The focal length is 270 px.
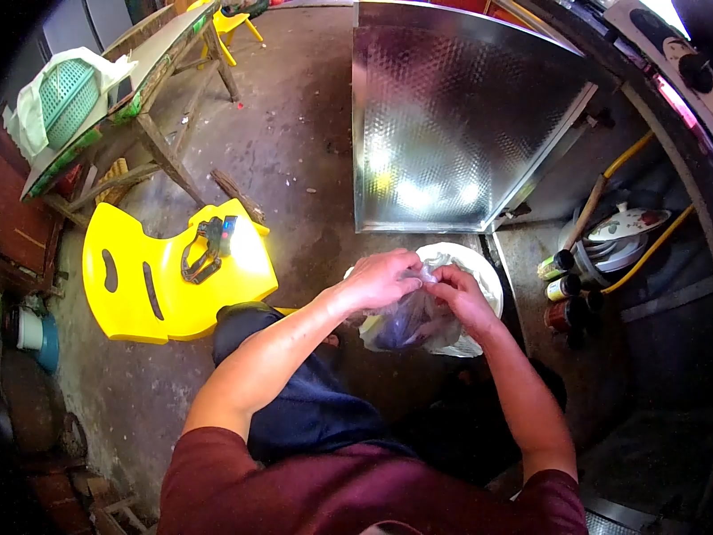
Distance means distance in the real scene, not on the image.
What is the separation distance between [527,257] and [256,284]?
72.5 centimetres

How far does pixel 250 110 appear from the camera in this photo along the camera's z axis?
104.0cm

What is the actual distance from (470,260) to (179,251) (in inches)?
29.34

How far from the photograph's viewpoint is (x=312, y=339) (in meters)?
0.325

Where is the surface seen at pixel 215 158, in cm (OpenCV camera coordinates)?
(-60.0, -44.5, 96.6)

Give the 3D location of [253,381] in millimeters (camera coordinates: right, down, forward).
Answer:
(-117, 126, 271)

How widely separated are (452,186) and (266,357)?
70.6cm

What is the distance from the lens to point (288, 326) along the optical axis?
317 mm

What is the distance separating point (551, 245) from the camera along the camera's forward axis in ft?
2.288

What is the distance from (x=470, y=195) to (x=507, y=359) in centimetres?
58.9

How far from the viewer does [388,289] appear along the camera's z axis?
1.169 feet

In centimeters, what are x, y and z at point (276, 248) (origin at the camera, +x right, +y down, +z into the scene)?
(-25.4, -5.8, 83.9)

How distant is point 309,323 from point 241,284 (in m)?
0.281

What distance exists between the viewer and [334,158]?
3.166 feet

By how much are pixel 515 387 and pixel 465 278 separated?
6.83 inches

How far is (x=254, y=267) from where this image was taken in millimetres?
553

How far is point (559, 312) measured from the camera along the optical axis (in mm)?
575

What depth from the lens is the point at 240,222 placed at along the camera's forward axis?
23.14 inches
